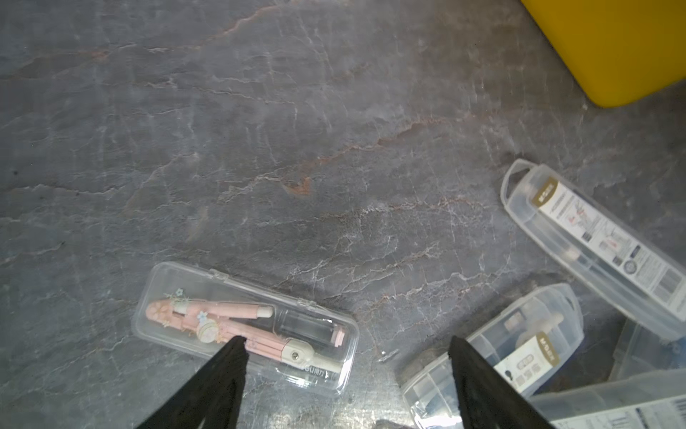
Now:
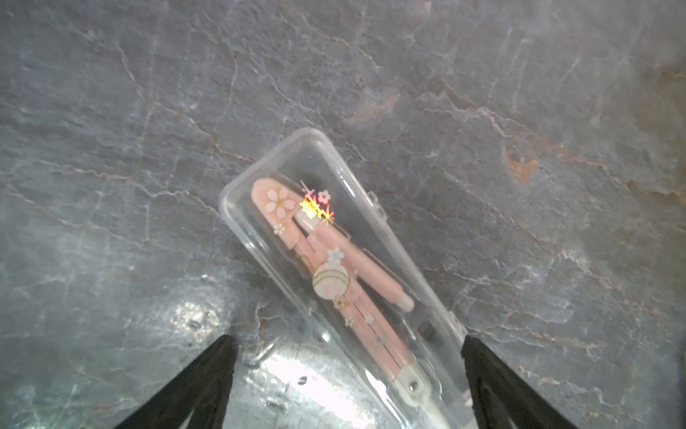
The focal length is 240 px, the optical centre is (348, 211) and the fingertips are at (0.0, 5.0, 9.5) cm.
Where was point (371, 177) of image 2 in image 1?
[217, 258]
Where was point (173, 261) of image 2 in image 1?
[139, 376]
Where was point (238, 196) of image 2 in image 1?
[141, 321]
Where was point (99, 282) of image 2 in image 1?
[108, 413]
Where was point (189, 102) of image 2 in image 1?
[106, 291]
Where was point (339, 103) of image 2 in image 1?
[178, 235]
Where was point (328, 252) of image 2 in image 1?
[197, 317]
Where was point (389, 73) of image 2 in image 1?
[195, 200]
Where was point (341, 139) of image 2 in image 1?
[189, 251]
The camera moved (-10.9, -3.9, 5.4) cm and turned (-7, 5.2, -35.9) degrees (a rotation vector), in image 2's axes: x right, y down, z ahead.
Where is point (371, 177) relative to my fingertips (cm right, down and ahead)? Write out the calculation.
Match in image 1: (217, 258)
Lens distortion: small
With the camera's turn undone = (217, 258) rotated by (7, -5.2, 35.9) degrees = (194, 134)
Disparity in x = 194 − 371 = -177 px
Pixels from centre = 194 − 348 = -154 px
Depth = (focal length × move right − pixels from centre × move ahead) / disparity = (240 × (-10.9) − (-154) × 5.4) / (-177) = (-2616 − (-831.6)) / (-177) = -1784.4 / (-177) = 10.1 cm
Right of the camera = (x − centre x) × depth / focal length = (371 − 348) × 10.1 / 240 = 1.0 cm
Down from the camera = (y − centre y) × depth / focal length = (177 − 211) × 10.1 / 240 = -1.4 cm
From the fingertips = (right, down, depth) − fingertips = (1.0, -1.4, 10.1) − (0.0, 5.0, 9.5) = (1.0, -6.4, 0.6) cm
Between the fingers? no
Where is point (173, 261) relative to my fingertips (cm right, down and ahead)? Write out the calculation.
Match in image 1: (139, 376)
Lens distortion: small
With the camera's turn undone = (139, 376) rotated by (7, -5.2, 35.9) degrees = (54, 187)
Disparity in x = 54 − 173 = -119 px
Pixels from centre = 54 − 348 = -294 px
Depth = (focal length × move right − pixels from centre × move ahead) / disparity = (240 × (-10.9) − (-294) × 5.4) / (-119) = (-2616 − (-1587.6)) / (-119) = -1028.4 / (-119) = 8.6 cm
Right of the camera = (x − centre x) × depth / focal length = (173 − 348) × 8.6 / 240 = -6.3 cm
Down from the camera = (y − centre y) × depth / focal length = (261 − 211) × 8.6 / 240 = 1.8 cm
From the fingertips = (right, down, depth) − fingertips = (-6.3, 1.8, 8.6) − (0.0, 5.0, 9.5) = (-6.3, -3.2, -0.9) cm
Between the fingers? no
